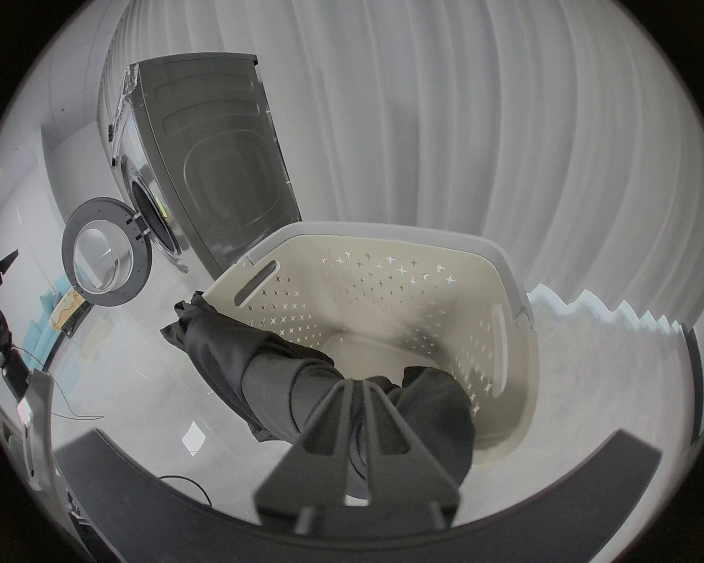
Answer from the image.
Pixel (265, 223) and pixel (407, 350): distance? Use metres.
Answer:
roughly 0.574 metres
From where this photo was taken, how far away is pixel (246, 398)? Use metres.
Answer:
roughly 0.160 metres
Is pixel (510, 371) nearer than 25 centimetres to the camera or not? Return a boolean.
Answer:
true
